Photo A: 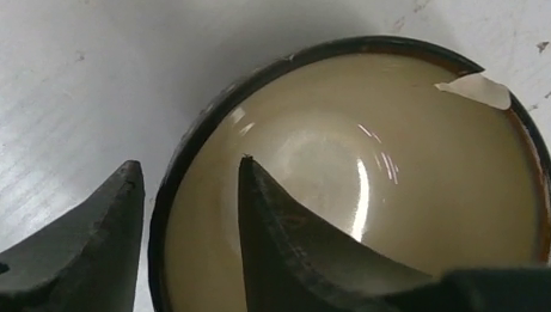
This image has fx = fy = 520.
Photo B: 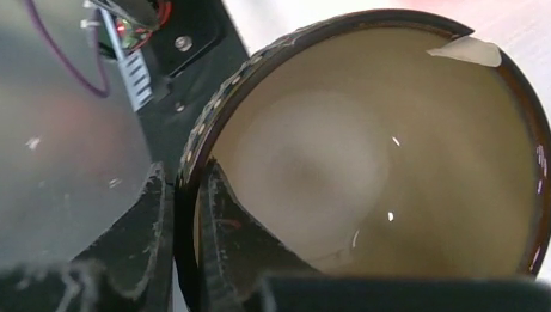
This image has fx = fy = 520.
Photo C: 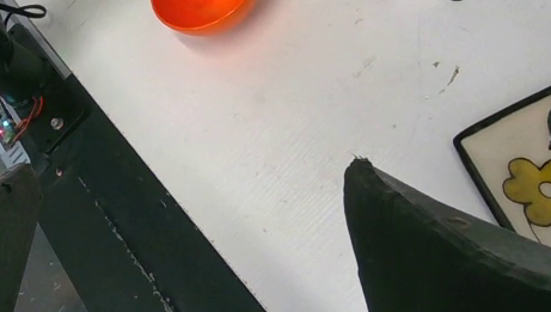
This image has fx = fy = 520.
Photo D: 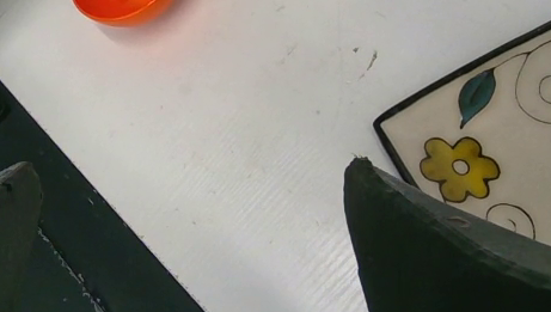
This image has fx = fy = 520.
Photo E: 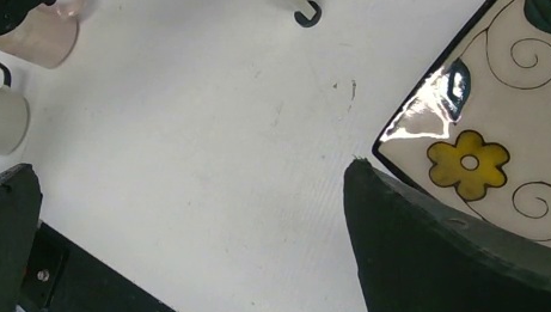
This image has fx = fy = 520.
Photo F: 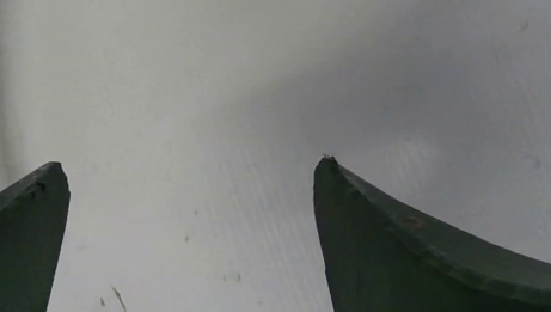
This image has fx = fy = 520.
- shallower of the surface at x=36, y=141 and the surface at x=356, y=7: surface at x=356, y=7
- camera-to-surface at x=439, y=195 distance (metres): 0.22
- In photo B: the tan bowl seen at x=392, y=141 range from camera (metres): 0.17
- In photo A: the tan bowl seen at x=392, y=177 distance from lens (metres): 0.18
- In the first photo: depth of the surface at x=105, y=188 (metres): 0.11
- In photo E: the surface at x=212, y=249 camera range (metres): 0.46
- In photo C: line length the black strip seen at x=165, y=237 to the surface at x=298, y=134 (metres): 0.15
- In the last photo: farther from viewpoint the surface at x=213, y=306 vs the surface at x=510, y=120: surface at x=213, y=306
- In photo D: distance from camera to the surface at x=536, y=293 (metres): 0.07
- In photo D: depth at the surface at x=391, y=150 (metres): 0.38
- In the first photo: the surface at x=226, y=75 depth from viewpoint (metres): 0.18
